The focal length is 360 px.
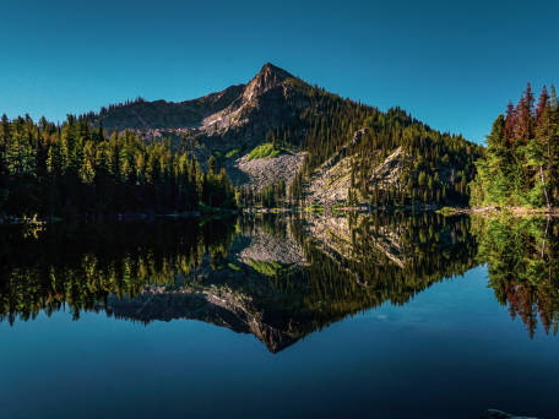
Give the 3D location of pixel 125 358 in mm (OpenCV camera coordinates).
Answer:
(-4554, 4443, 10634)

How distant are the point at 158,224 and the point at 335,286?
59169 millimetres

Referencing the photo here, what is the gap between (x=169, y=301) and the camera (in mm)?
17132

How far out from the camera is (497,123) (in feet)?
258

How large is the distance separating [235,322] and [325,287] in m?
6.89

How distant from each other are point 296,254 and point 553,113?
59.5 m

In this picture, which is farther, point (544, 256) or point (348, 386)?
point (544, 256)

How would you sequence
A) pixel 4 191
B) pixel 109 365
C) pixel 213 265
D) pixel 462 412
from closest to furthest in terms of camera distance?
pixel 462 412
pixel 109 365
pixel 213 265
pixel 4 191

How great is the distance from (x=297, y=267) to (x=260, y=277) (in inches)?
140

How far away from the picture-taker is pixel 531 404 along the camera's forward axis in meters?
7.03

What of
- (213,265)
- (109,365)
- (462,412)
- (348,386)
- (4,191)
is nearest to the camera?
(462,412)

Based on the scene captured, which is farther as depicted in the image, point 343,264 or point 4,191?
point 4,191

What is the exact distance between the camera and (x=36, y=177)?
7749 cm

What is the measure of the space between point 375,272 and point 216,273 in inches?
422

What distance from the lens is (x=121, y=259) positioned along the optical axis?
27388 millimetres

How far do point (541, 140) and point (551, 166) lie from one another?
194 inches

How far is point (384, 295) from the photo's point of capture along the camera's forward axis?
16808 mm

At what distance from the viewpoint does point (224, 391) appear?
8284 mm

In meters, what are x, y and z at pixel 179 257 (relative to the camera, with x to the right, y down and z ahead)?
(-8.16, 4.03, 29.44)

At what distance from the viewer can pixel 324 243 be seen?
40995 mm

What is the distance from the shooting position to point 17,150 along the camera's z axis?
78.6m

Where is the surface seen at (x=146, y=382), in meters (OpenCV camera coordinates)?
(-3.29, 4.32, 8.84)

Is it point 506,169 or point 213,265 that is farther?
point 506,169
